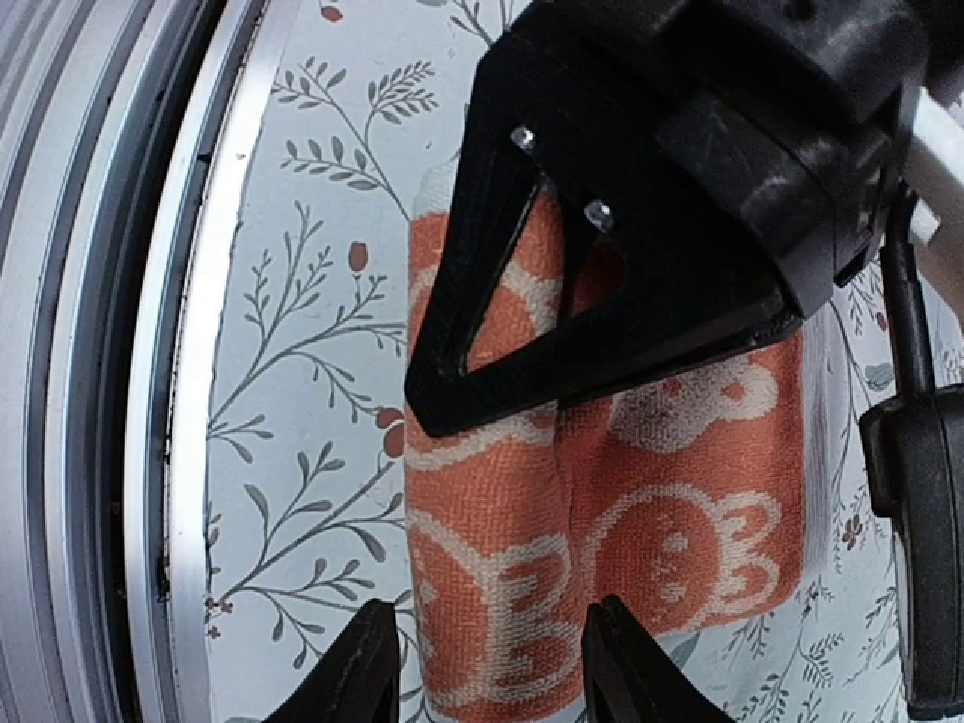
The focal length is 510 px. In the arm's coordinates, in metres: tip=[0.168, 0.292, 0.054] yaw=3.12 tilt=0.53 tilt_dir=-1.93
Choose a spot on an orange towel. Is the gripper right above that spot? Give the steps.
Orange towel: at (654, 496)
Spot straight below the gripper: (488, 613)
Error right in the image ~ 0.052 m
Error up in the image ~ 0.015 m
Image right, in the arm's axes = (cos(yaw), sin(yaw)) = (cos(3.12), sin(3.12)) = (-1.000, 0.022)
Image up, in the arm's axes = (-sin(yaw), cos(yaw)) = (-0.022, -1.000)
Move = error right * image right + error up * image up = 0.052 * (-1.000, 0.022) + 0.015 * (-0.022, -1.000) = (-0.052, -0.014) m
Goal = tip + move = (0.168, 0.292) + (-0.052, -0.014) = (0.116, 0.278) m
Distance to move = sqrt((-0.052)**2 + (-0.014)**2) = 0.054 m
Lined up (within 0.02 m)? 0.054 >= 0.02, so no
